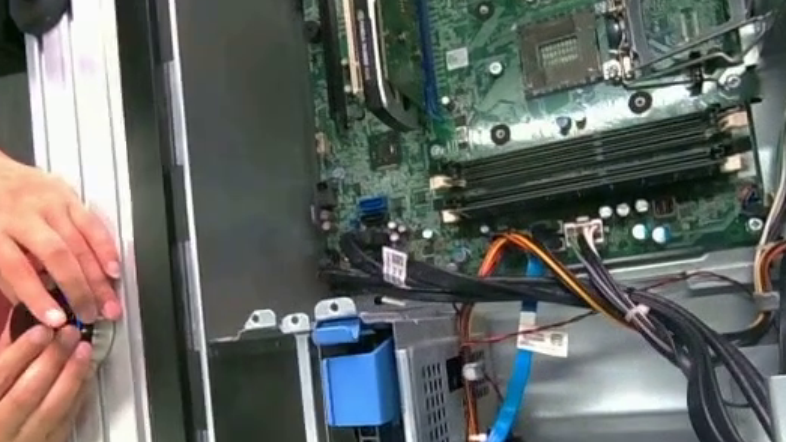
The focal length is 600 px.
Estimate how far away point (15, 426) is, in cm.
43.6
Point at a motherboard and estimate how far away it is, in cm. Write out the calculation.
Position in the image: (544, 81)
Edges: (315, 103), (753, 78)
Apparent span = sqrt((753 - 315)^2 + (103 - 78)^2) = 439 px
Physical span ≈ 24.9 cm
Depth = focal length * physical span / apparent span = 600 * 24.9 / 439 = 34.0 cm
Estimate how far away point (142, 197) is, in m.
0.243
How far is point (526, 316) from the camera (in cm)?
29.2
